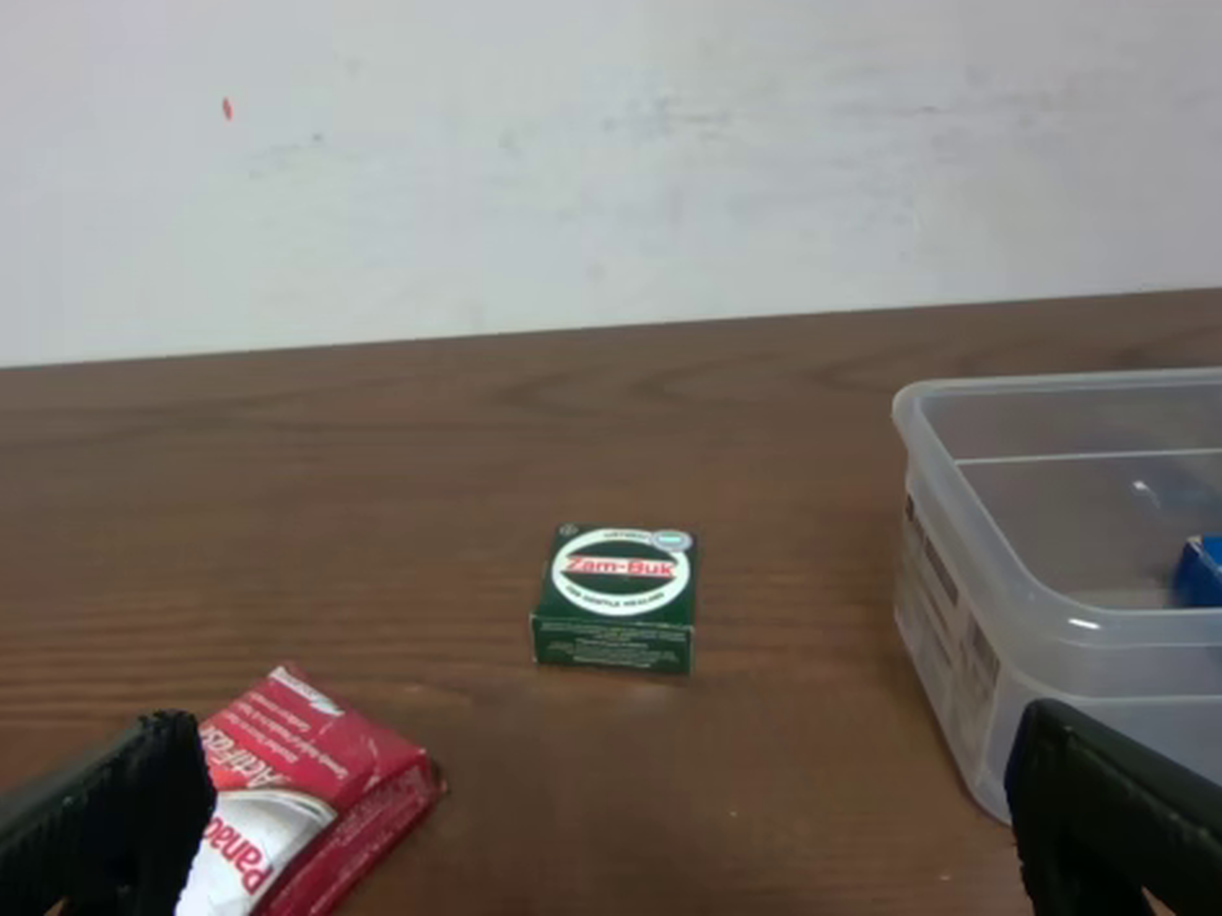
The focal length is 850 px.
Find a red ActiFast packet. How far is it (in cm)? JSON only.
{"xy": [325, 782], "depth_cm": 24.9}
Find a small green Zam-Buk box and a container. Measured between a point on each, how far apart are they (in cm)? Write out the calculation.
Small green Zam-Buk box: pixel (613, 618), depth ≈ 32.0 cm
Container: pixel (1080, 470), depth ≈ 32.5 cm
Gap in the image plane ≈ 19.0 cm
Depth gap = 32.5 - 32.0 = 0.5 cm
Distance = sqrt(gap in the image plane^2 + depth gap^2) = sqrt(19.0^2 + 0.5^2) = 19.0 cm
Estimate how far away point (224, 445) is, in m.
0.501
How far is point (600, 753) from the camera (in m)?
0.298
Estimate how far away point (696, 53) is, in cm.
52.5
